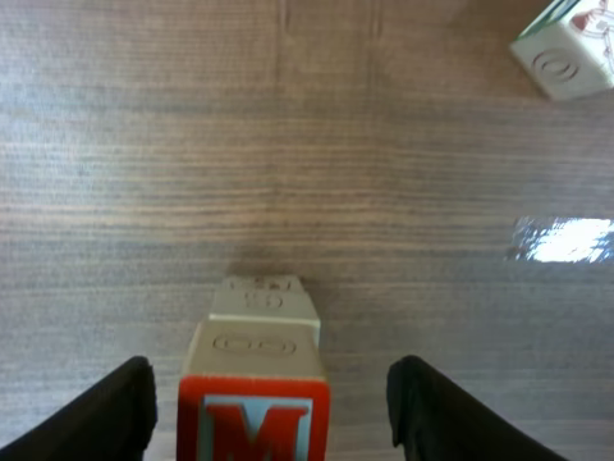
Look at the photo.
* **camera distance difference the surface at (571, 406) vs the surface at (216, 260):** 29 millimeters.
* **the surface at (23, 416) range from camera:** 164 millimeters.
* **the surface at (233, 339) vs the surface at (466, 37) nearer:** The surface at (233, 339).
* **estimated depth of the surface at (68, 191):** 155 millimeters.
* **the surface at (244, 67) z-depth:** 159 millimeters.
* **point-to-point distance the surface at (23, 416)–the surface at (68, 191):** 97 millimeters.
* **d(the surface at (216, 260), the surface at (571, 406)):** 173 millimeters.
